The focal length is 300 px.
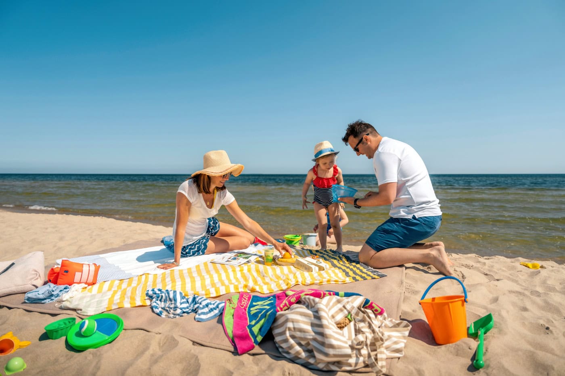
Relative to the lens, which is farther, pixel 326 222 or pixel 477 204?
pixel 477 204

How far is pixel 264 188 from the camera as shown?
24906 mm

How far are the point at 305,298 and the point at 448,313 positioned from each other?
111 cm

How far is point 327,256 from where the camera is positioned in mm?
4613

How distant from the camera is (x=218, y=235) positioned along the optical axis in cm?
491

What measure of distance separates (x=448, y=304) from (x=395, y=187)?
1.69 m

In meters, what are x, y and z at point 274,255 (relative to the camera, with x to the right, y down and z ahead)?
(-0.12, 0.97, 4.27)

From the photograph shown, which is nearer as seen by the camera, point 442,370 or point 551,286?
point 442,370

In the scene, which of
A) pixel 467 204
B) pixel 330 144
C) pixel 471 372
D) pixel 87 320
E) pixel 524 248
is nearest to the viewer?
pixel 471 372

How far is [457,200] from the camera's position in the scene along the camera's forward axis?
14164 millimetres

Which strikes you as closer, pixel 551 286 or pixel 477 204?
pixel 551 286

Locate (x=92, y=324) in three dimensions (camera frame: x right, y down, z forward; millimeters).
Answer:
(-1558, 1120, 2432)

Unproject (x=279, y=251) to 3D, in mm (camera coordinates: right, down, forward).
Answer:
(-47, 874, 4098)

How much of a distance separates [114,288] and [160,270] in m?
0.61

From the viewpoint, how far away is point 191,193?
395cm

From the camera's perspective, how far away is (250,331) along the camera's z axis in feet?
7.84

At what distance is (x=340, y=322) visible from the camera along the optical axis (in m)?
2.25

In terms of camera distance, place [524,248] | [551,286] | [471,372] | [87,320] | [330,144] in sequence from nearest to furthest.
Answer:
1. [471,372]
2. [87,320]
3. [551,286]
4. [330,144]
5. [524,248]

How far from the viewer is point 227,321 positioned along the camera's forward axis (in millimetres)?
2590

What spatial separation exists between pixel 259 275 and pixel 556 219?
31.4 ft

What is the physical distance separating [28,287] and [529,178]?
55.8 meters

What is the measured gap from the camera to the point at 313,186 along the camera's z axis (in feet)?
17.1

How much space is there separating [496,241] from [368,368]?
5924 millimetres
